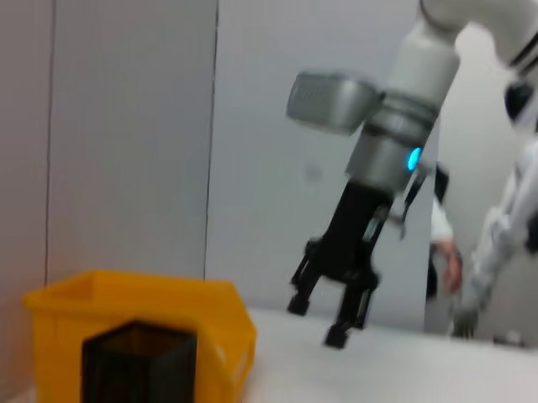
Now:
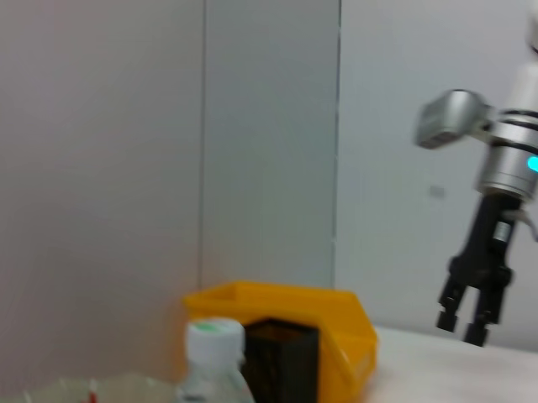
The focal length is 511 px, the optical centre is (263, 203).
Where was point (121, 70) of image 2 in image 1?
out of view
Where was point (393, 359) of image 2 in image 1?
[269, 348]
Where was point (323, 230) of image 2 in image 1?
[196, 208]
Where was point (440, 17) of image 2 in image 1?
out of view
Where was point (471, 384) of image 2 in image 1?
[347, 374]
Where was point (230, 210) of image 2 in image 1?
[88, 187]
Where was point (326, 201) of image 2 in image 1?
[200, 176]
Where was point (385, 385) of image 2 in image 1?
[262, 381]
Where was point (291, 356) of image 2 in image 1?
[162, 372]
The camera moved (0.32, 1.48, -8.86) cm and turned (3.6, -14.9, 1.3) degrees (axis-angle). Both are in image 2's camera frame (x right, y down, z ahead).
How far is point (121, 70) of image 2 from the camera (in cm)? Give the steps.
In image 1: out of view, so can't triangulate
Depth ≈ 58.5 cm
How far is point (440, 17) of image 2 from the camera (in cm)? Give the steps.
In image 1: out of view, so can't triangulate
Depth ≈ 93.1 cm
